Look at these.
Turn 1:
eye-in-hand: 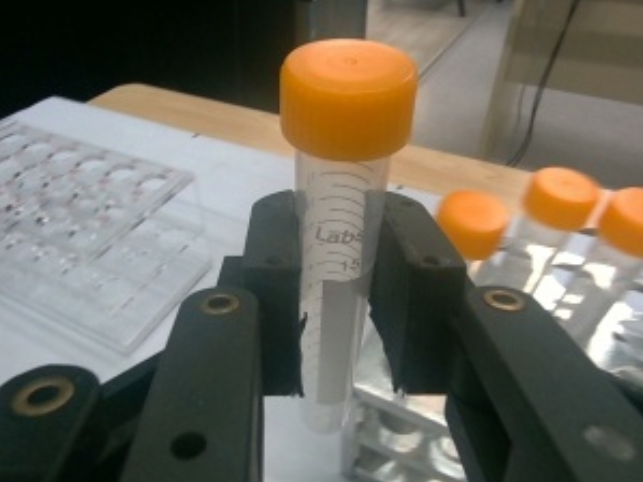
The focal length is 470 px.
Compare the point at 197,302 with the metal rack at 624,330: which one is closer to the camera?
The point at 197,302
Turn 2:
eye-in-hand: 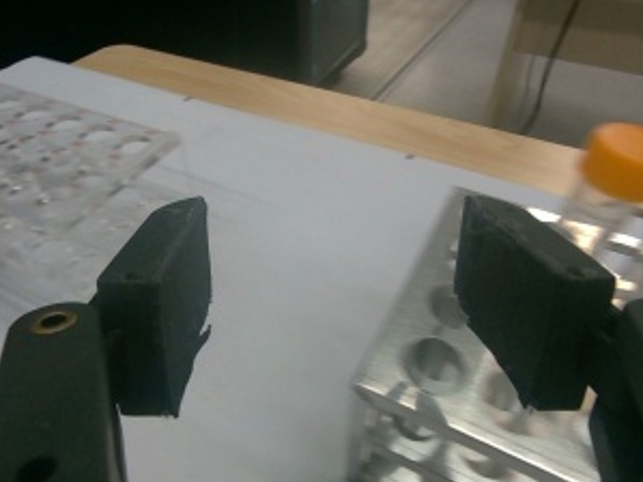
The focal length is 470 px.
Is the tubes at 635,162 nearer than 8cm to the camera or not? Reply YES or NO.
NO
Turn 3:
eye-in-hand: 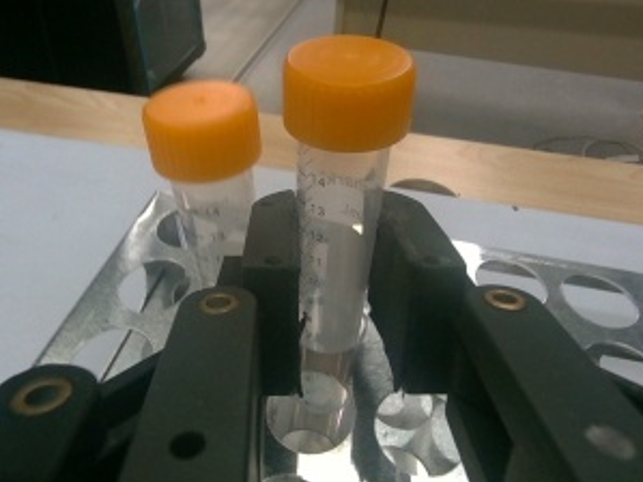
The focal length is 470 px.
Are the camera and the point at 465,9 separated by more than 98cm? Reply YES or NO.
YES
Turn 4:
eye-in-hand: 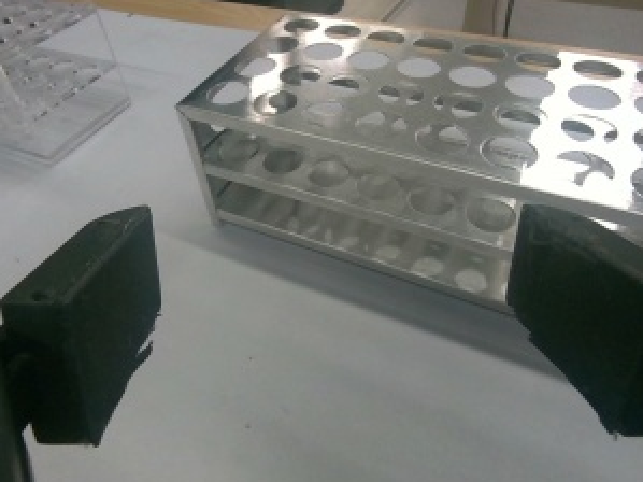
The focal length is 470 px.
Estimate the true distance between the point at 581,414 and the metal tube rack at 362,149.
12.7cm
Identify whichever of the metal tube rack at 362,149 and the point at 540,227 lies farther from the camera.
The metal tube rack at 362,149
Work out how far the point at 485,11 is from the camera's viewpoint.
145.0cm
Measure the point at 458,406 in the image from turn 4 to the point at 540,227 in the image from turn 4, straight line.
11.3cm
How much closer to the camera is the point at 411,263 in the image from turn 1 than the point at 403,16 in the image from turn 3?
119.5cm
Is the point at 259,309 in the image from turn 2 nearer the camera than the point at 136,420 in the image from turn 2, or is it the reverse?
The point at 136,420 in the image from turn 2
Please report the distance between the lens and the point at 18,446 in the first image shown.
4.9cm
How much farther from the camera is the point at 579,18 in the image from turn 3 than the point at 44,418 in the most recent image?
111.9cm
